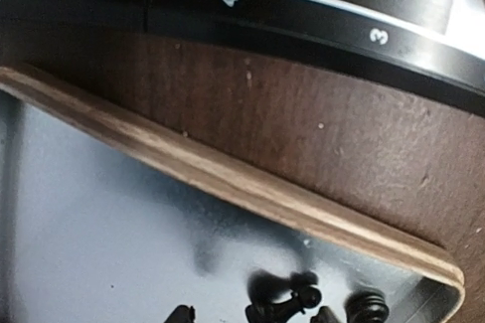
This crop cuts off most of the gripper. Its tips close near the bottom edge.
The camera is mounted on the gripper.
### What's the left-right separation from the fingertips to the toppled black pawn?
0.7 cm right, approximately.

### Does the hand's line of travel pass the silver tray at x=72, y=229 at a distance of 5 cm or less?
no

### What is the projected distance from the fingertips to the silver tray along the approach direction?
The silver tray is 1.8 cm ahead.

